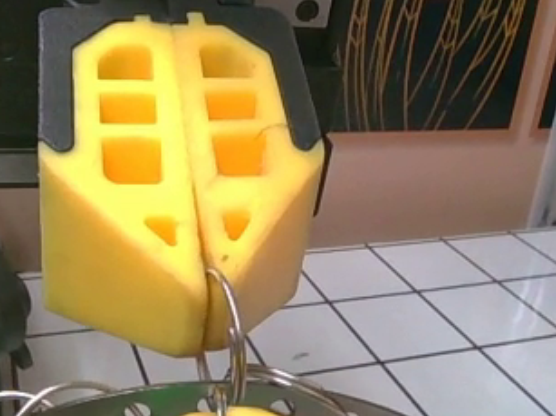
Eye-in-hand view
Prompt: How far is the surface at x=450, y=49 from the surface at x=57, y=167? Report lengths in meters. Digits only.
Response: 0.812

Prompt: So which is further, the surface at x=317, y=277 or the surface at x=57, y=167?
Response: surface at x=317, y=277

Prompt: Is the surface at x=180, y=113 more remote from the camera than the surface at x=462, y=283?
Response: no

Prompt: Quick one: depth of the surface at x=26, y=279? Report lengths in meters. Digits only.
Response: 0.704

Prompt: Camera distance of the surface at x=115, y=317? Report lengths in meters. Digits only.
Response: 0.117

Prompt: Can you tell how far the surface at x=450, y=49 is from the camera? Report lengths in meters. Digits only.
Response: 0.868

